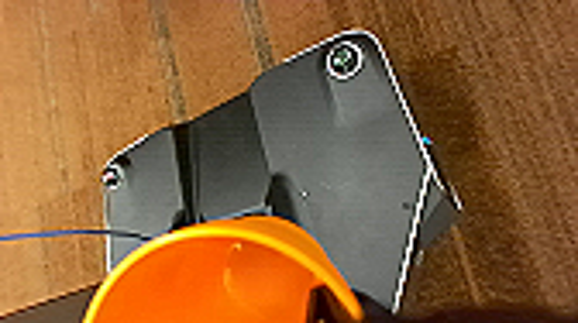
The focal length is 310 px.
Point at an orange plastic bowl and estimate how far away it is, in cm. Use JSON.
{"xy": [228, 269], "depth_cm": 16.6}
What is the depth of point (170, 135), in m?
0.619
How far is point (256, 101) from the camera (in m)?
0.526
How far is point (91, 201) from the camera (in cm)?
110.0
